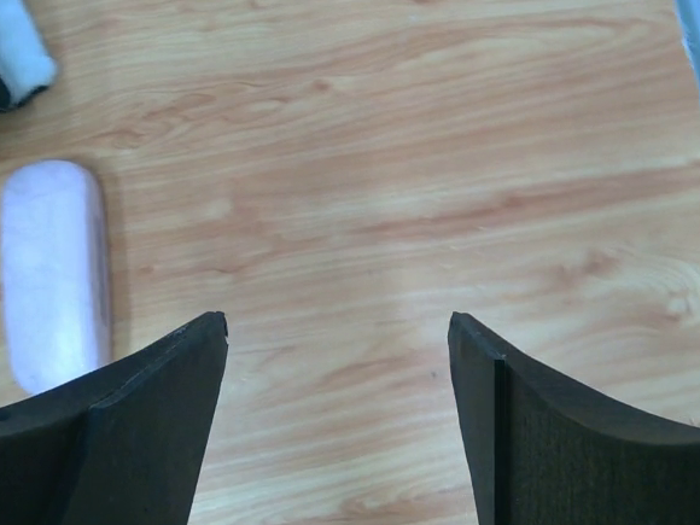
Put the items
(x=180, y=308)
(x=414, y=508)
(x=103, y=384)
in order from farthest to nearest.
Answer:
(x=180, y=308)
(x=414, y=508)
(x=103, y=384)

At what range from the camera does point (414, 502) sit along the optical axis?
346mm

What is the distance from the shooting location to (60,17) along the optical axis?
0.394 metres

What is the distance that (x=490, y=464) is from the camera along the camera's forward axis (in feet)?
0.340

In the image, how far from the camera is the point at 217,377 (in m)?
0.141

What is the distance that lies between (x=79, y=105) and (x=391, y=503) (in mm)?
364

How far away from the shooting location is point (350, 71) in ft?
1.237

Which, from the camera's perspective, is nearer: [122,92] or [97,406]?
[97,406]

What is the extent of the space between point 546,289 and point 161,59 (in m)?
0.326

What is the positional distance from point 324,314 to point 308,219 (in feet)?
0.224

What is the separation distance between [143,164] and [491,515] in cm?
35.2

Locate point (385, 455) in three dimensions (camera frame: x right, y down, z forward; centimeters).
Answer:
(2.4, 13.0, 35.0)

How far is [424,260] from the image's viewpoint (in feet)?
1.185

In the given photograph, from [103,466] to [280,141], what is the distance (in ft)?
1.048

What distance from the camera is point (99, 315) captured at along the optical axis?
347 millimetres

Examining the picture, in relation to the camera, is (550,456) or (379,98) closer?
(550,456)

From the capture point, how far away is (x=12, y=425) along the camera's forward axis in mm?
71

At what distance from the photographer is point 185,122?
381 millimetres

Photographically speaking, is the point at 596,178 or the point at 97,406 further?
the point at 596,178

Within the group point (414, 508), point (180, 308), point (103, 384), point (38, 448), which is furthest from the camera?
point (180, 308)

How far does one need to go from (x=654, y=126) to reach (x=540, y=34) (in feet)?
0.342

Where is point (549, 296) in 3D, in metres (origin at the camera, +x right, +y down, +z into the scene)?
(0.137, 0.023, 0.354)

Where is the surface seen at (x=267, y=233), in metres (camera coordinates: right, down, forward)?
(-0.058, -0.021, 0.369)
